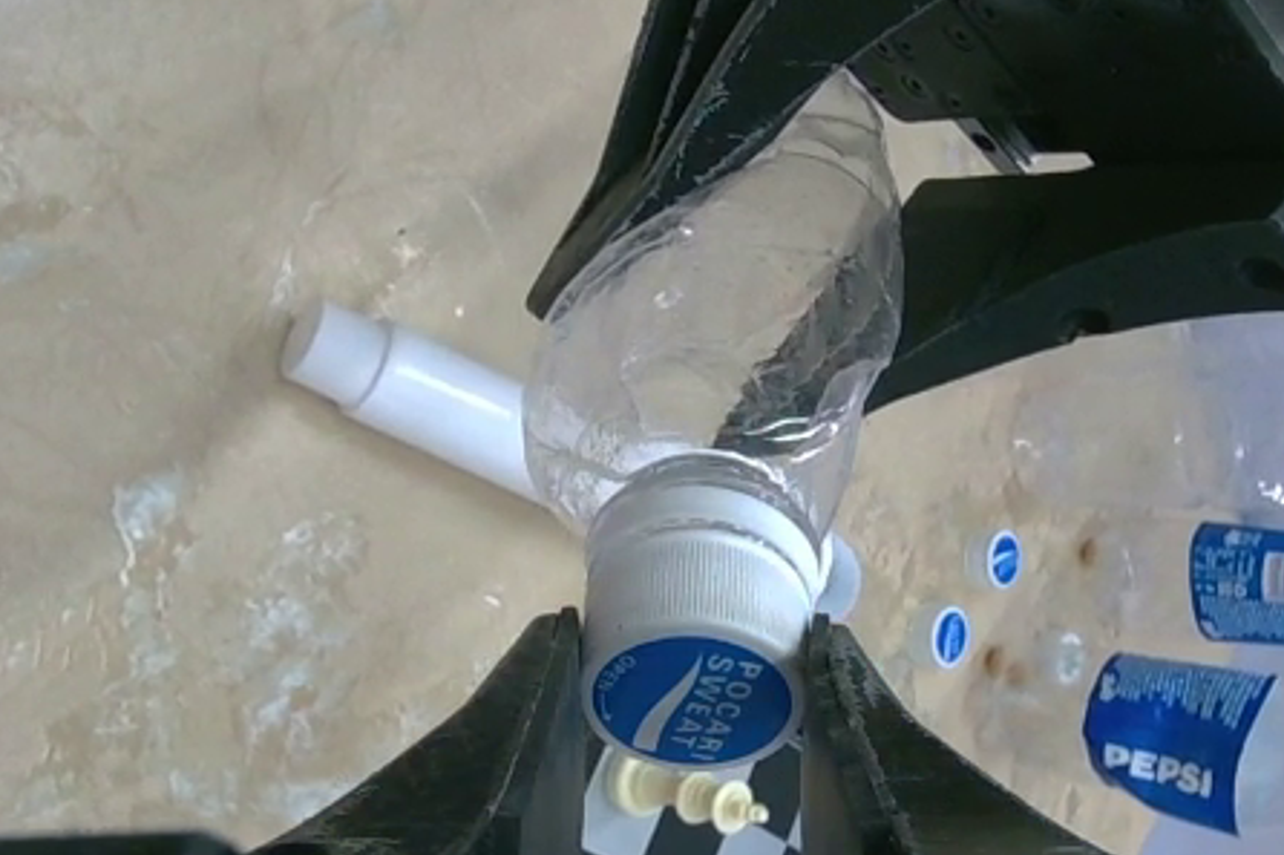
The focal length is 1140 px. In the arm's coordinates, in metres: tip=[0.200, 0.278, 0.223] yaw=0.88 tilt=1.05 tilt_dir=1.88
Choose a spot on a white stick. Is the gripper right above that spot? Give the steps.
White stick: at (410, 390)
Going straight down, the gripper lands at: (155, 543)
Error right in the picture ≈ 0.062 m
Error up in the picture ≈ 0.043 m
Picture right, in the arm's axes = (cos(yaw), sin(yaw)) = (cos(0.88), sin(0.88)) = (0.637, 0.771)
Picture up, in the arm's axes = (-sin(yaw), cos(yaw)) = (-0.771, 0.637)
Move = error right · picture right + error up · picture up = 0.062 · (0.637, 0.771) + 0.043 · (-0.771, 0.637) = (0.006, 0.075) m
Goal = tip + move = (0.200, 0.278) + (0.006, 0.075) = (0.206, 0.353) m
Distance to move = √(0.006² + 0.075²) = 0.075 m
Lined up (within 0.02 m)? 0.075 ≥ 0.02, so no
